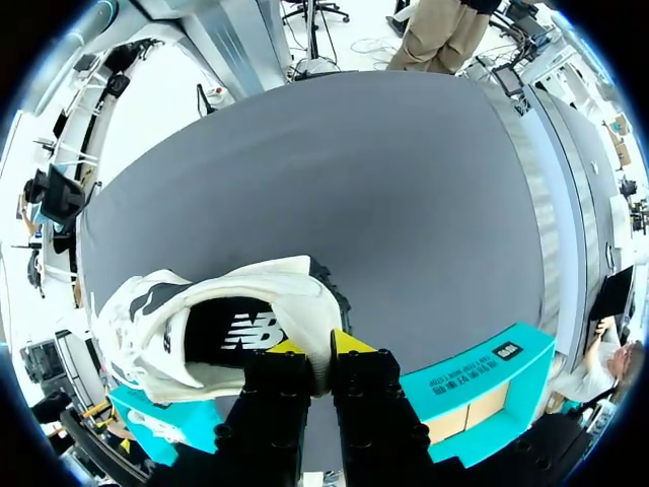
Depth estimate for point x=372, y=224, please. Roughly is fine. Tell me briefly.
The z-distance from the camera to point x=372, y=224 is 36 cm.

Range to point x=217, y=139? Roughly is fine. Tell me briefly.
Relative to the camera, point x=217, y=139 sits at a depth of 38 cm.

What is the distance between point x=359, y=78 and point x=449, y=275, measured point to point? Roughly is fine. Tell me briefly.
Straight-line distance, point x=359, y=78 to point x=449, y=275: 46 cm.

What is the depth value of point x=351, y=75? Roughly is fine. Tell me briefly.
Point x=351, y=75 is at a depth of 37 cm.

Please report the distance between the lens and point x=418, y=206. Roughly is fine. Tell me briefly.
From the lens, point x=418, y=206 is about 35 cm away.

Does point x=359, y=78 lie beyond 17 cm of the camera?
Yes.

